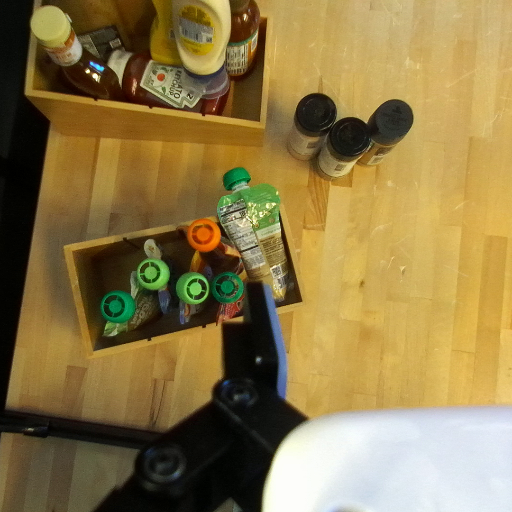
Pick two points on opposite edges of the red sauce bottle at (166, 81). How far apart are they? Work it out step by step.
Real size ≈ 4.9 cm
Opposite edges: (162, 107), (170, 65)
Apparent size = √((170 − 162)² + (107 − 65)²) = 43 px
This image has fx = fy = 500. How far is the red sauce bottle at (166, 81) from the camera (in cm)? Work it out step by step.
Depth = focal length × real size ÷ apparent size = 500 × 4.9 ÷ 43 = 57.0 cm
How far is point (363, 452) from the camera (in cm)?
7.4
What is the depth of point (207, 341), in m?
0.64
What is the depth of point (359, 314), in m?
0.63
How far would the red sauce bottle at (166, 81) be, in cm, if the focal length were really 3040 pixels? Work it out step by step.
Depth = focal length × real size ÷ apparent size = 3040 × 4.9 ÷ 43 = 346.4 cm
